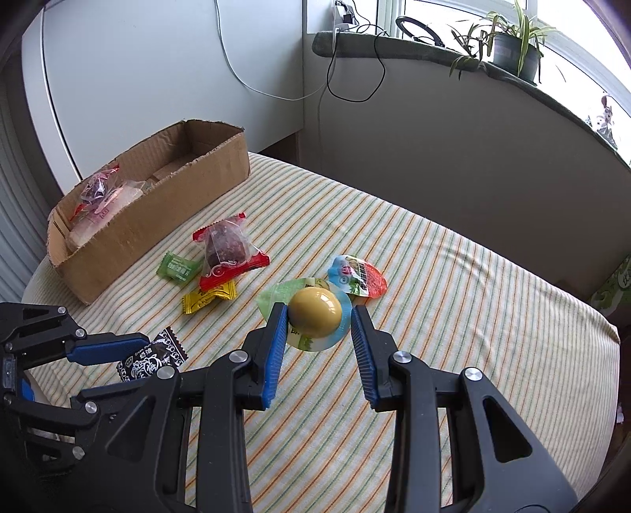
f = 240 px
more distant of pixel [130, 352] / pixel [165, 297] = pixel [165, 297]
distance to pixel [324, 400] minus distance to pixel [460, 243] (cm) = -9
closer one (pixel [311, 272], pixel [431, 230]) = pixel [311, 272]
